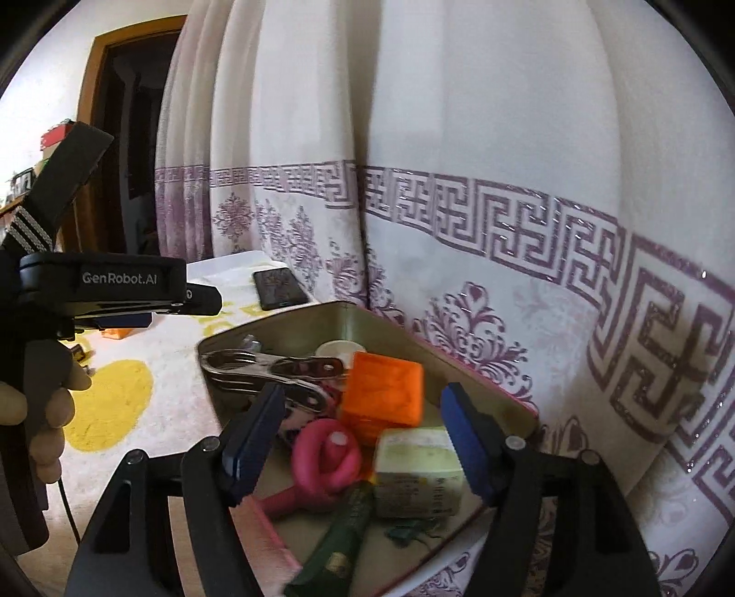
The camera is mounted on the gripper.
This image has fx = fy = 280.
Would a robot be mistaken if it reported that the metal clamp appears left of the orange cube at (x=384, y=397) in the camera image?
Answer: no
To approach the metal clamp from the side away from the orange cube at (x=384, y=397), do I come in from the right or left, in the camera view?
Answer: left
